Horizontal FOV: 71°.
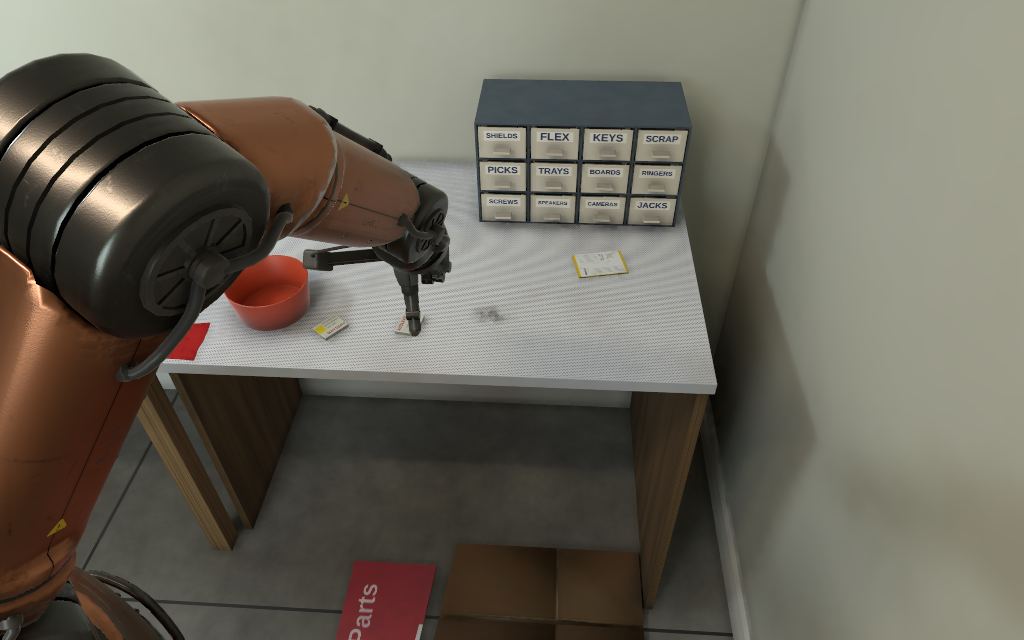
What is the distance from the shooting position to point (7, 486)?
1.082 feet

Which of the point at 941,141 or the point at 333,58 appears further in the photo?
the point at 333,58

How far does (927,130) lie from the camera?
2.712 feet

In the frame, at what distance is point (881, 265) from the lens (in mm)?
931

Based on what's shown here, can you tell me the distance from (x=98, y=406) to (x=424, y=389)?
66.31 inches

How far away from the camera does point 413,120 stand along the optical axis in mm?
1466

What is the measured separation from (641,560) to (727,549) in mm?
195

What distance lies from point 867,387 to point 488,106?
0.762m

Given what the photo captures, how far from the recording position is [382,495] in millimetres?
1809

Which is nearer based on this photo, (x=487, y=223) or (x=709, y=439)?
(x=487, y=223)

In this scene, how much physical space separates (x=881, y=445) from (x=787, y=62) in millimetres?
769

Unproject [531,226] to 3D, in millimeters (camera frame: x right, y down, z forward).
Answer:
(37, -176, 1347)

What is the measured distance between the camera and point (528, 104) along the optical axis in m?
1.267

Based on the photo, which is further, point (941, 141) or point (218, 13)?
point (218, 13)

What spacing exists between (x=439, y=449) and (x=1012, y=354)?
1.447 metres

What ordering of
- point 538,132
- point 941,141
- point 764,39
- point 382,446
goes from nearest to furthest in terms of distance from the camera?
point 941,141 → point 538,132 → point 764,39 → point 382,446

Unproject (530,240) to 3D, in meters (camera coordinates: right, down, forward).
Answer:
(0.034, -0.146, 1.314)

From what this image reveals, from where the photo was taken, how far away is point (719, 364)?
180.6cm

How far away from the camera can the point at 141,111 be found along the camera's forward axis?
28.6 cm

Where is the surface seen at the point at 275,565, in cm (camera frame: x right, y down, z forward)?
(-55.3, 57.4, 167.3)

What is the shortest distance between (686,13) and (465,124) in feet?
1.545

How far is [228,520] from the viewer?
1673 mm

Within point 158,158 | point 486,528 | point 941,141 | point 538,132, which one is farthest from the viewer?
point 486,528
